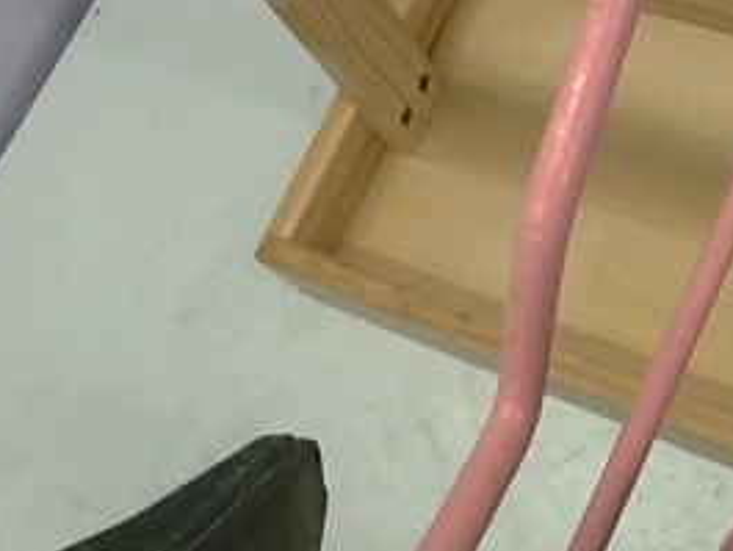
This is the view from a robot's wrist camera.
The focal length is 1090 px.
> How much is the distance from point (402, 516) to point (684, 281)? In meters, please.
0.191 m.
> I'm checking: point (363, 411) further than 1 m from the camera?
No.
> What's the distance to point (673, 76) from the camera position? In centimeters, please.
58.4 cm.
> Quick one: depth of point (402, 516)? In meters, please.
0.571 m.
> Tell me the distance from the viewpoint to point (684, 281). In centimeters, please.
54.7 cm.
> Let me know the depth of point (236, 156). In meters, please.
0.686 m.
